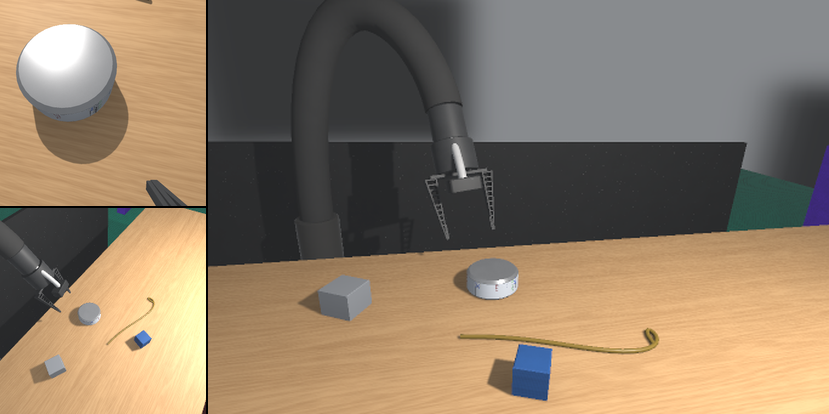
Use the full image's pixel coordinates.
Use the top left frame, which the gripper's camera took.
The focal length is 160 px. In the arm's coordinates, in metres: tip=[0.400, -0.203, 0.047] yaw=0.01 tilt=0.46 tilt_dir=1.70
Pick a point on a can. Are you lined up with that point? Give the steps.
Can: pixel (67, 72)
Where the gripper would land: (75, 172)
Gap right in the image ≈ -0.003 m
Gap up in the image ≈ 0.078 m
Image right, in the arm's axes = (cos(yaw), sin(yaw)) = (cos(0.01), sin(0.01)) = (1.000, 0.010)
Image up, in the arm's axes = (-sin(yaw), cos(yaw)) = (-0.010, 1.000)
Move = gap right × image right + gap up × image up = -0.003 × (1.000, 0.010) + 0.078 × (-0.010, 1.000) = (-0.004, 0.078) m
Goal = tip + move = (0.400, -0.203) + (-0.004, 0.078) = (0.396, -0.125) m
Distance to move = √((-0.004)² + 0.078²) = 0.078 m
Lined up (within 0.02 m)? 0.078 ≥ 0.02, so no
